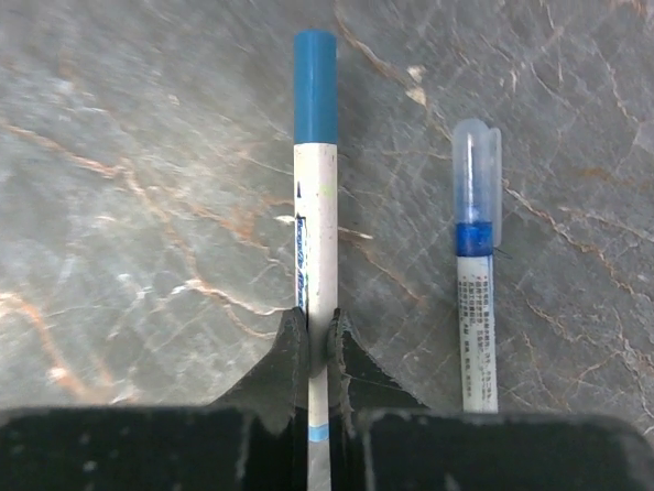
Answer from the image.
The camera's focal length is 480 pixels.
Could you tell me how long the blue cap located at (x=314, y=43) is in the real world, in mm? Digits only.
30

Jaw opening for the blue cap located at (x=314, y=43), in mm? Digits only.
12

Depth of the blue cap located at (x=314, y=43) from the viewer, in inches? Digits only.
5.1

